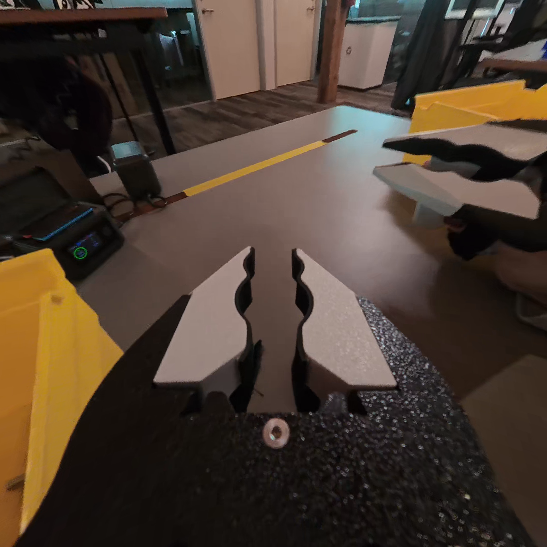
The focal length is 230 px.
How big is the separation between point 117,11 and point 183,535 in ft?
5.36

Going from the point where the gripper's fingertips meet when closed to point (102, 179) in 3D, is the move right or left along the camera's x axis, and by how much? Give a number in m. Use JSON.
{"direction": "left", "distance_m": 0.300}

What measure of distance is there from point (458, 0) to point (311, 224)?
1.84 meters

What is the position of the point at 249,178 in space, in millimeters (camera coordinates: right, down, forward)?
(-42, -164, 395)

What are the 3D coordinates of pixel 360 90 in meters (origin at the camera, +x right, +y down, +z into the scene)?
(1.400, -2.950, 3.705)

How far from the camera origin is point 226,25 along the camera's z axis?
10.087 ft

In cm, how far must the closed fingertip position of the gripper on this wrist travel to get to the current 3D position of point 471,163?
16.8

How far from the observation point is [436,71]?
1.48m

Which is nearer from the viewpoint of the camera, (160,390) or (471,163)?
(160,390)

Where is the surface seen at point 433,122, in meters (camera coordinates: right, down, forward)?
(0.219, -0.207, 0.314)

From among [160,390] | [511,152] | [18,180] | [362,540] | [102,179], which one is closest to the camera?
[362,540]

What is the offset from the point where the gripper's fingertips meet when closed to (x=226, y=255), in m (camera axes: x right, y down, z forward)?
(-0.055, -0.005, 0.115)

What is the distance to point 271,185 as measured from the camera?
1.238 ft

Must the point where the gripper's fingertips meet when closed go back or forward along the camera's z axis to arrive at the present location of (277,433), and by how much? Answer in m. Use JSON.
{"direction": "back", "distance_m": 0.100}

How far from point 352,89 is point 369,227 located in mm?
4721

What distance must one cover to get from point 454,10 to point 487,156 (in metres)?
1.85

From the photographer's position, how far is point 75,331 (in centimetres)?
12.0

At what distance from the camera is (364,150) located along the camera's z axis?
0.46 m

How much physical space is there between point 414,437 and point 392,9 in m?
5.91

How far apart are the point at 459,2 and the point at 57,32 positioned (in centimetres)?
192.9

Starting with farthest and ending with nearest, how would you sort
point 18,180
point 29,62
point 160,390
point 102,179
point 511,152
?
1. point 29,62
2. point 102,179
3. point 18,180
4. point 511,152
5. point 160,390

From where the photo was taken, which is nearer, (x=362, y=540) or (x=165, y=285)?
(x=362, y=540)

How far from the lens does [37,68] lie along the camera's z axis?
0.99 metres

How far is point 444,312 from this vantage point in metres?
0.21

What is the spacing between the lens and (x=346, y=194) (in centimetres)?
35.0

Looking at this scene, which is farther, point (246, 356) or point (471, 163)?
point (471, 163)

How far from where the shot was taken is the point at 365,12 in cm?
390.7
